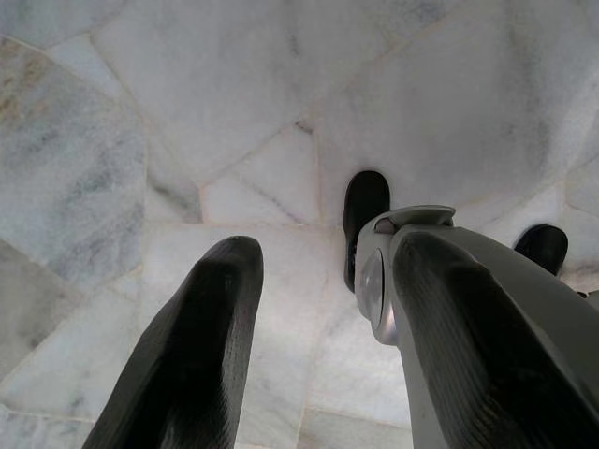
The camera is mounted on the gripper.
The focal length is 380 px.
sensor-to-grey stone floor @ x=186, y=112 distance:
63.5 cm
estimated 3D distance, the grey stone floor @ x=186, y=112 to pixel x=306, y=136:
20.4 cm
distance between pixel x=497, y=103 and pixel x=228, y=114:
43.4 cm
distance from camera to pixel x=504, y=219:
61.7 cm
